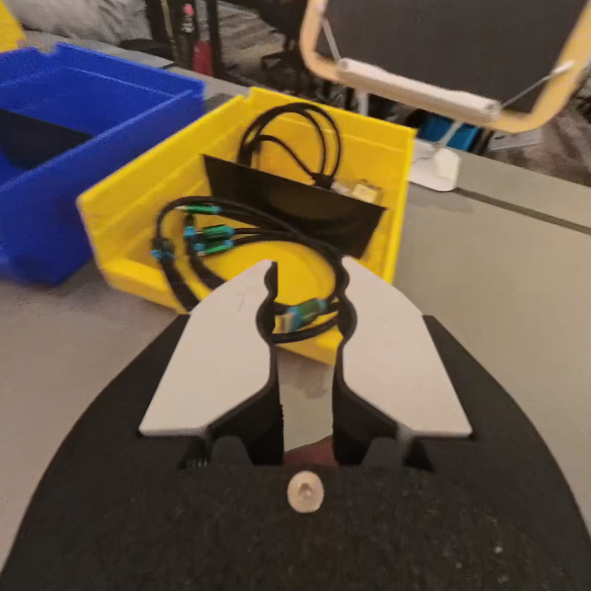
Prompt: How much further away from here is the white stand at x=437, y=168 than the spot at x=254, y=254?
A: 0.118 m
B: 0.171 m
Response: B

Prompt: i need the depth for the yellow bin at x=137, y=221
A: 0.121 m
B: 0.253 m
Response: B

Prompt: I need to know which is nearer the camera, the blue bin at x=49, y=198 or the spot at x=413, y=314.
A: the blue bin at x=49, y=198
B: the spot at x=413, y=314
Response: B

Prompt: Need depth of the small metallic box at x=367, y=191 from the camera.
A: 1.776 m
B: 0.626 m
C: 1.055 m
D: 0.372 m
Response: D

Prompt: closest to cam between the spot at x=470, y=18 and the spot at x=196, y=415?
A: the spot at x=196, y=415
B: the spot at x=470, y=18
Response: A

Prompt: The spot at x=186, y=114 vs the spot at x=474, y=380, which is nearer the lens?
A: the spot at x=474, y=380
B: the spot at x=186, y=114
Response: A

